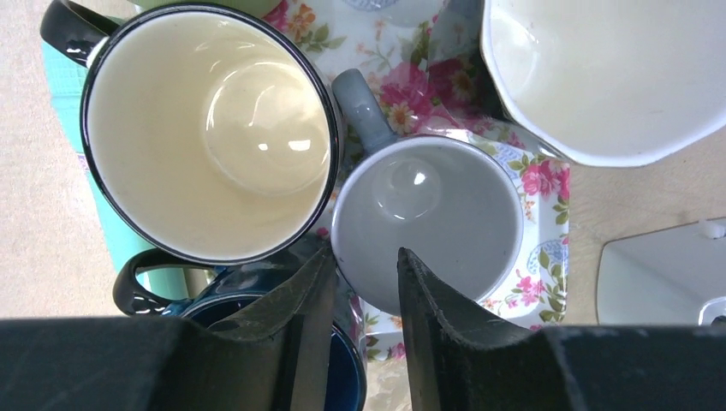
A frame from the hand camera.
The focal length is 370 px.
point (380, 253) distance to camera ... 16.8 cm
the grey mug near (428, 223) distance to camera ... 20.0 cm
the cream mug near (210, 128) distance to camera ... 20.4 cm
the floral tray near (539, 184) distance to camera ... 22.0 cm
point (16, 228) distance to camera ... 22.6 cm
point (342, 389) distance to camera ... 16.8 cm
